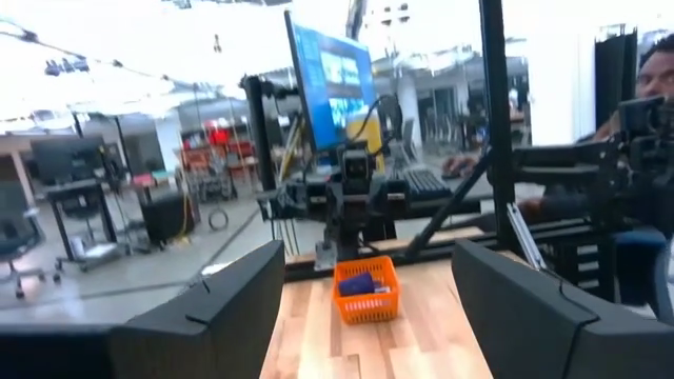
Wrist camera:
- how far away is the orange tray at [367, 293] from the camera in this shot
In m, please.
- 0.60 meters
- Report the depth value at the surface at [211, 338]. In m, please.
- 0.06 meters
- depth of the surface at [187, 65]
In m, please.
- 4.51 meters
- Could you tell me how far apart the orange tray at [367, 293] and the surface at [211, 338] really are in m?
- 0.57 meters
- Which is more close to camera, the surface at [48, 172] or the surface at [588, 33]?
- The surface at [588, 33]
